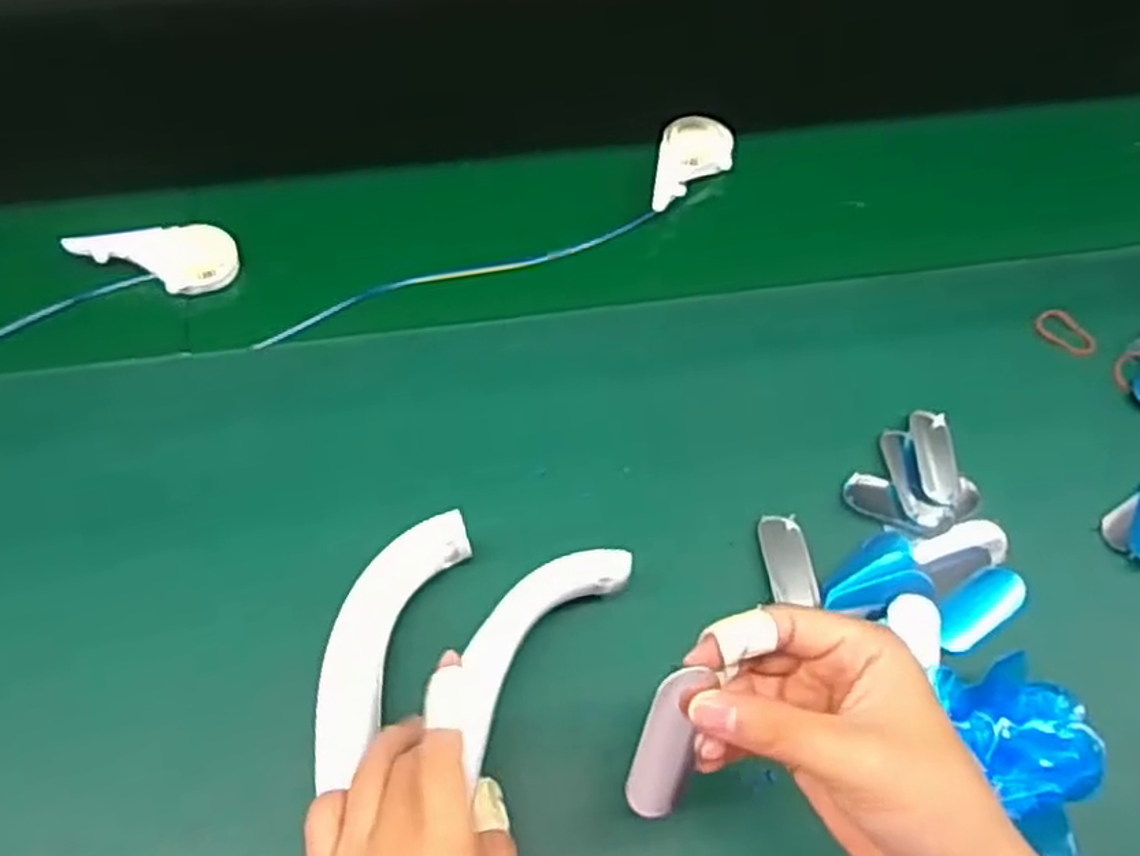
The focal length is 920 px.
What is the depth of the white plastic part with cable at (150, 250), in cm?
55.2
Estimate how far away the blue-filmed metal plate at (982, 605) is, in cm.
46.9
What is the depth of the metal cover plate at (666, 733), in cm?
33.1
